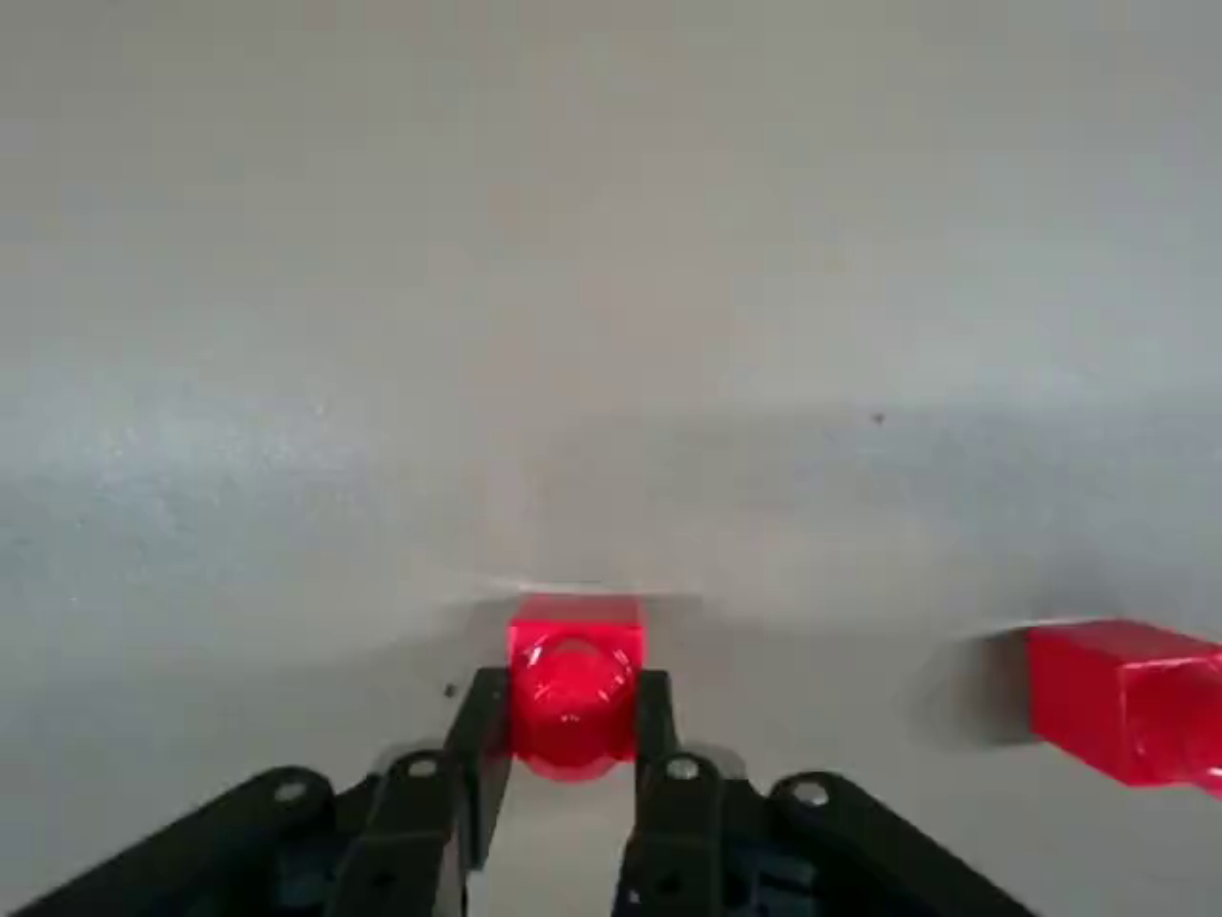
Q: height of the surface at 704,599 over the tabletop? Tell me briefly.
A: Its height is 0 mm.
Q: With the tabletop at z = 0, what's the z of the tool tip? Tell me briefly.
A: The tips are 38 mm up.
